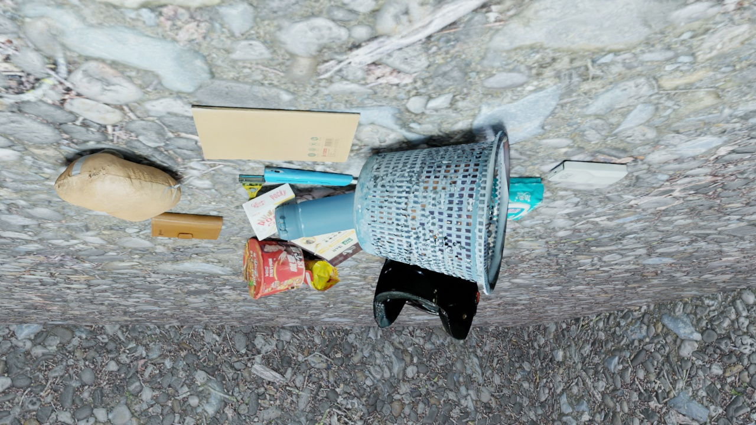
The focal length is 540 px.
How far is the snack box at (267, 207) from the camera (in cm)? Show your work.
Opposite edges: (247, 217), (294, 195)
Real span across the view ≈ 9.4 cm
Apparent span = √((294 − 247)² + (217 − 195)²) = 52 px
Depth = focal length × real span / apparent span = 540 × 9.4 / 52 = 97.6 cm
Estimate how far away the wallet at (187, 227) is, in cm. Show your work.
Opposite edges: (151, 223), (221, 229)
Real span across the view ≈ 14.0 cm
Apparent span = √((221 − 151)² + (229 − 223)²) = 70 px
Depth = focal length × real span / apparent span = 540 × 14.0 / 70 = 108.0 cm
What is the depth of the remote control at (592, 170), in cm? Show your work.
Opposite edges: (550, 170), (626, 174)
Real span across the view ≈ 12.6 cm
Apparent span = √((626 − 550)² + (174 − 170)²) = 76 px
Depth = focal length × real span / apparent span = 540 × 12.6 / 76 = 89.5 cm
